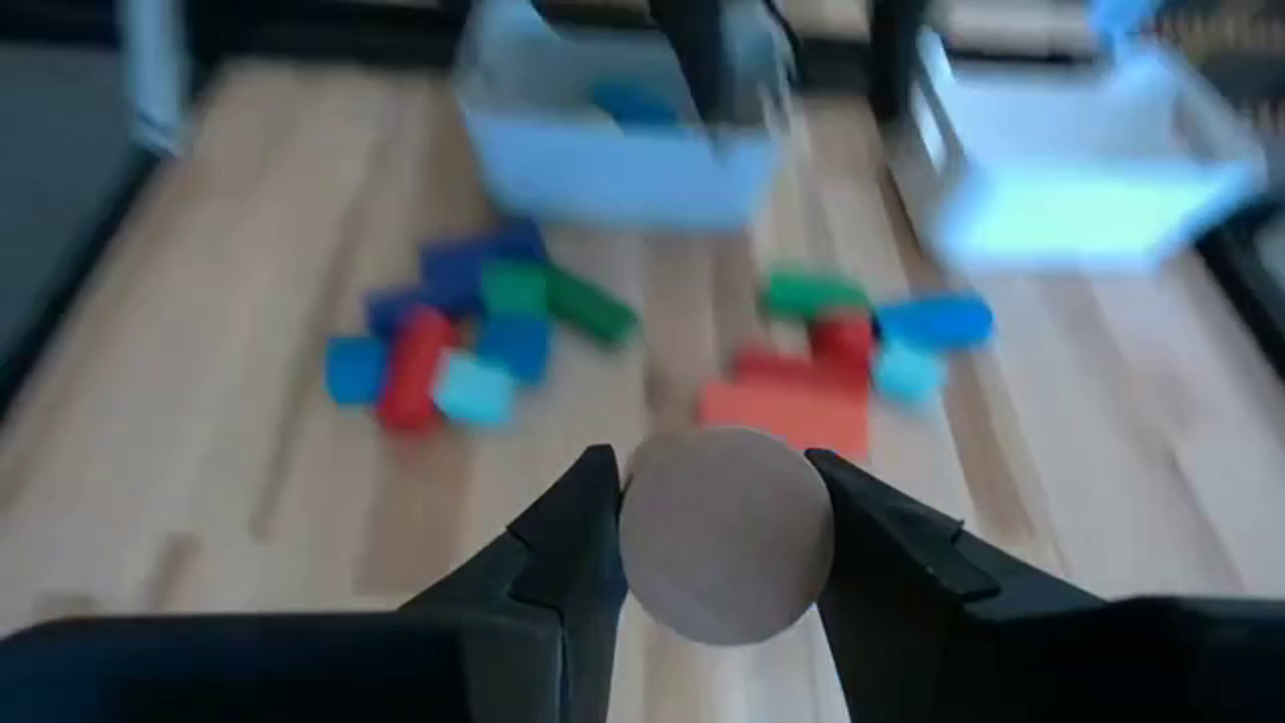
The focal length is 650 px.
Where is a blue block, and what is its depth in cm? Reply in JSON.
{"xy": [515, 334], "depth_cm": 35.9}
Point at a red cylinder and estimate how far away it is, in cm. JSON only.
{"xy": [408, 412], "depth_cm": 32.7}
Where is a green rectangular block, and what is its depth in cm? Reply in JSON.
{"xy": [806, 294], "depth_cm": 40.7}
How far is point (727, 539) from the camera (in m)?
0.09
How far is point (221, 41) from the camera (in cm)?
49.9
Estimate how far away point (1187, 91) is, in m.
0.46
